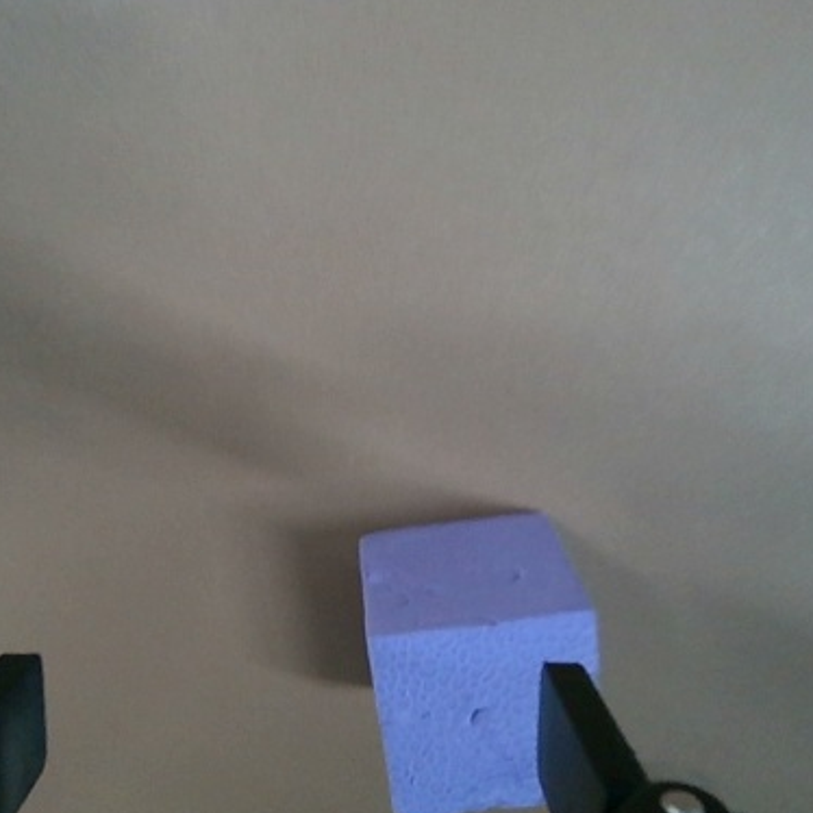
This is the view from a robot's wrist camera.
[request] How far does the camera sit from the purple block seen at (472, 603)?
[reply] The depth is 21.9 cm.
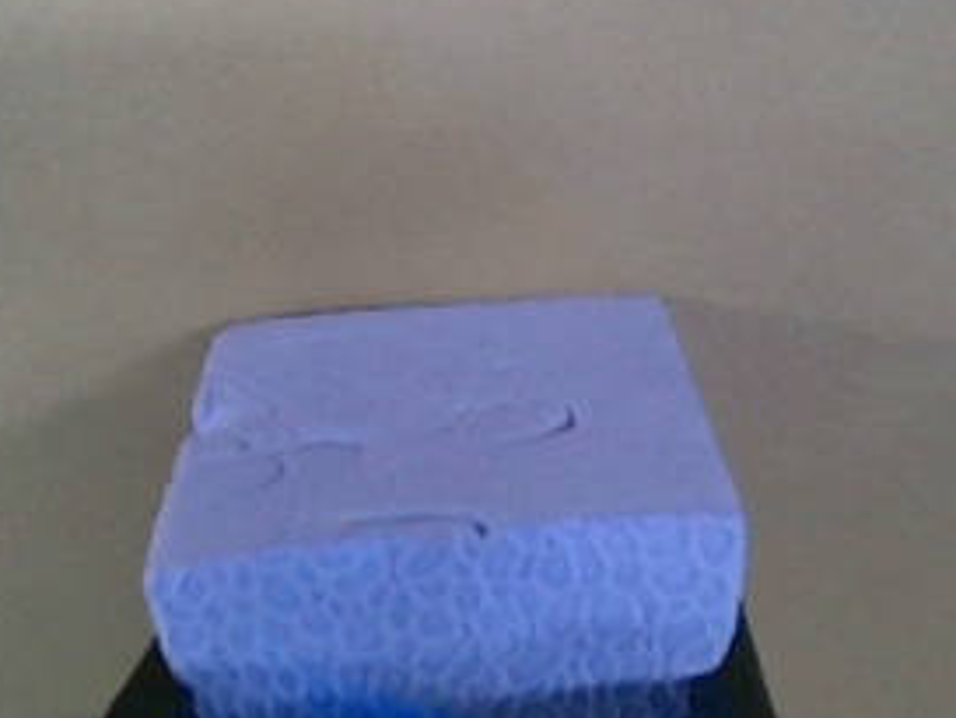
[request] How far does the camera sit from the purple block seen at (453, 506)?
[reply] The depth is 13.1 cm.
